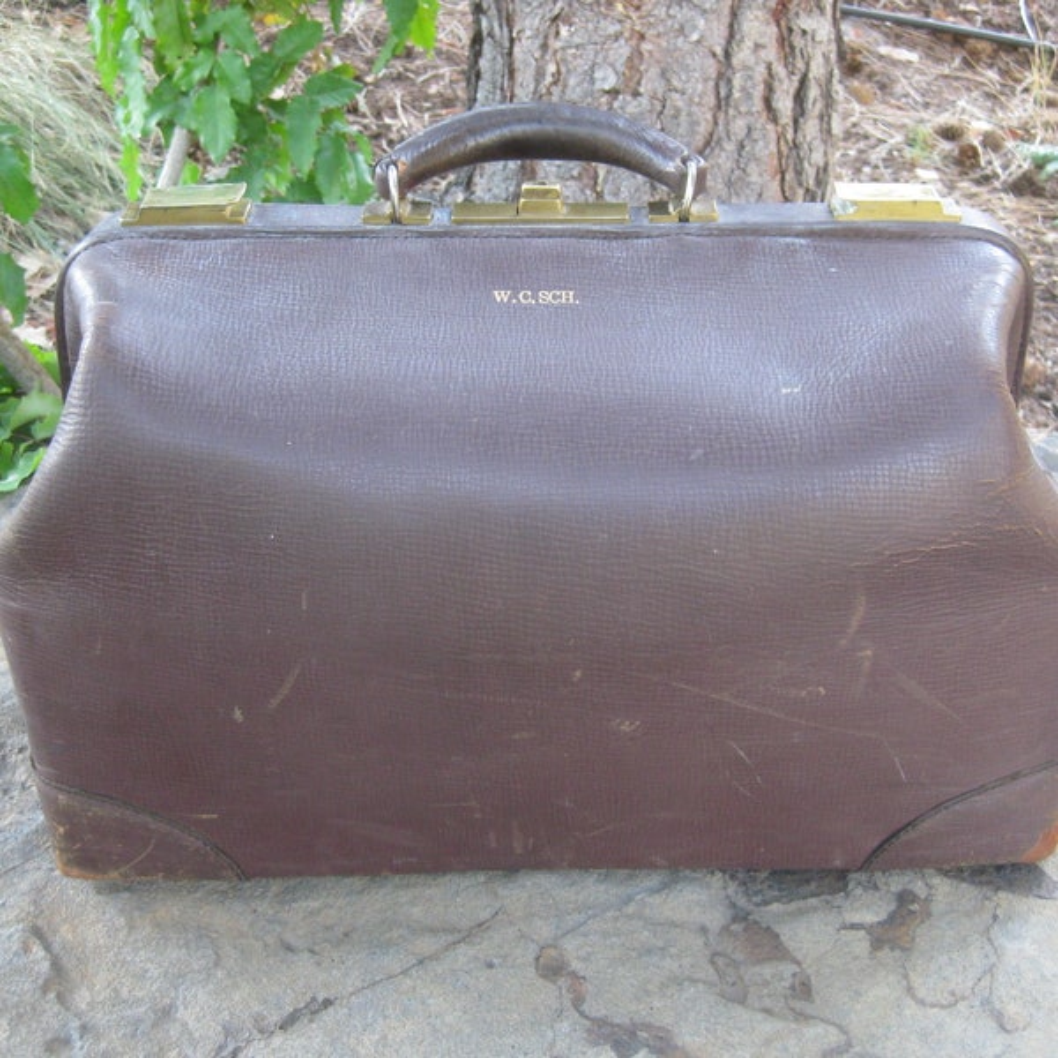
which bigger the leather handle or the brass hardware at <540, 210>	the leather handle
